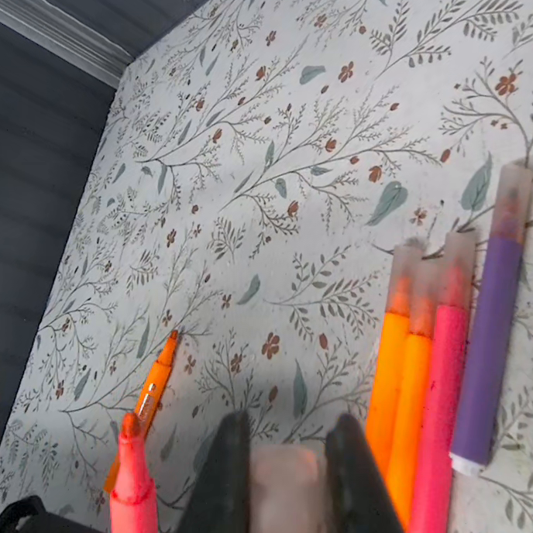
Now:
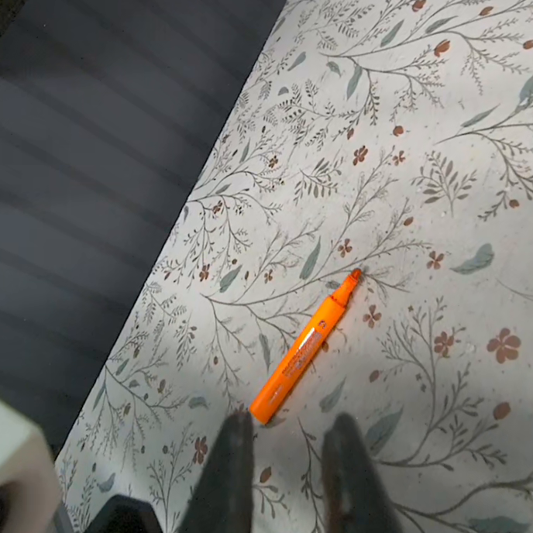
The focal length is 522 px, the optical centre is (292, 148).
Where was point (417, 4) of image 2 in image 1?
[199, 105]
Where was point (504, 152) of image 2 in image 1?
[260, 203]
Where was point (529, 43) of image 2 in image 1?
[267, 119]
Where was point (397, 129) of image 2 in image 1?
[194, 208]
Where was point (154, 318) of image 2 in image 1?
[18, 454]
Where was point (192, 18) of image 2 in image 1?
[16, 158]
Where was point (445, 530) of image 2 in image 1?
hidden
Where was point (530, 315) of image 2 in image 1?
[283, 316]
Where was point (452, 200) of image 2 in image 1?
[232, 250]
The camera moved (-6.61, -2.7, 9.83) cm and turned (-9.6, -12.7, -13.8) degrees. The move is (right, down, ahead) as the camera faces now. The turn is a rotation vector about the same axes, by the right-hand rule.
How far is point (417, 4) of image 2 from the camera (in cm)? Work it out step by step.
In image 1: (199, 105)
Lens distortion: small, but non-square pixels can throw off triangulation
Estimated depth ≈ 48.2 cm
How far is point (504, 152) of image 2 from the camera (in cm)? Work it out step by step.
In image 1: (260, 203)
Lens distortion: small
Without the rotation = (260, 203) rotated by (9.6, 12.7, 13.8) degrees = (374, 121)
Shift in x = 374 - 504 = -130 px
Pixels from centre = 374 - 292 = 82 px
Depth = (focal length × move right - pixels from centre × move ahead) / shift = (522 × (-6.61) - 82 × 9.83) / (-130) = (-3450.42 - 806.06) / (-130) = -4256.48 / (-130) = 32.7 cm
